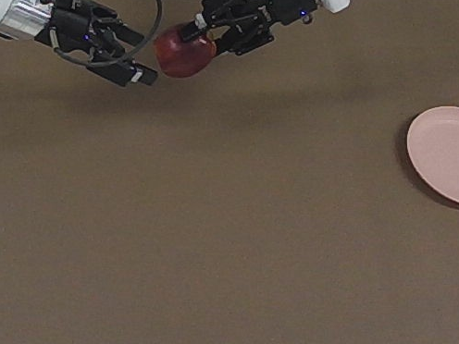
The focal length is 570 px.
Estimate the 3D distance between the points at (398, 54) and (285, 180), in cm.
38.5
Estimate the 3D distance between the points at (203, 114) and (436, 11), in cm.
57.6
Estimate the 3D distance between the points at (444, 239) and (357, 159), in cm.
18.6
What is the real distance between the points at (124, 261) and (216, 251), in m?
0.15
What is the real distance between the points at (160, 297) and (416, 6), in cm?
83.0
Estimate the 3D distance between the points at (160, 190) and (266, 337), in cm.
28.4
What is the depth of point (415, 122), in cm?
103.5
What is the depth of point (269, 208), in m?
0.95
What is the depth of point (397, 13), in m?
1.21
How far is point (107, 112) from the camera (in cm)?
106.4
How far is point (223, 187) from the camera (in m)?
0.97
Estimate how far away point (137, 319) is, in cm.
84.1
